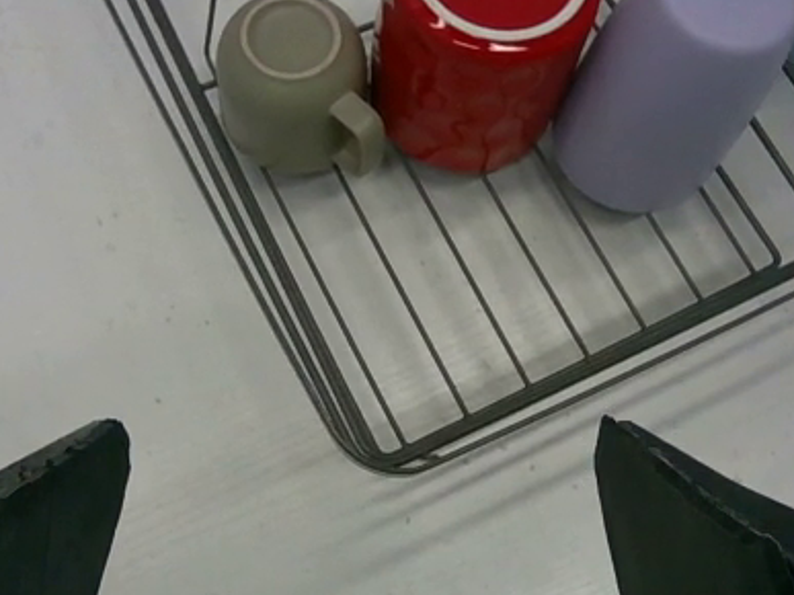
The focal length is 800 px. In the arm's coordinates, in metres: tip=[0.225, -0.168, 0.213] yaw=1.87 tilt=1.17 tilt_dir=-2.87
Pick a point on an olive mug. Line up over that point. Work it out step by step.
Olive mug: pixel (288, 72)
Spot straight below the gripper: (344, 557)
Offset right in the picture ≈ -0.027 m
Offset up in the picture ≈ 0.177 m
Picture right, in the arm's axes = (cos(yaw), sin(yaw)) = (cos(1.87), sin(1.87)) = (-0.295, 0.956)
Picture up, in the arm's axes = (-sin(yaw), cos(yaw)) = (-0.956, -0.295)
Move = offset right × picture right + offset up × picture up = -0.027 × (-0.295, 0.956) + 0.177 × (-0.956, -0.295) = (-0.161, -0.078) m
Goal = tip + move = (0.225, -0.168) + (-0.161, -0.078) = (0.064, -0.246) m
Length of the move = √((-0.161)² + (-0.078)²) = 0.179 m
Lined up already (within 0.02 m)? 0.179 ≥ 0.02, so no
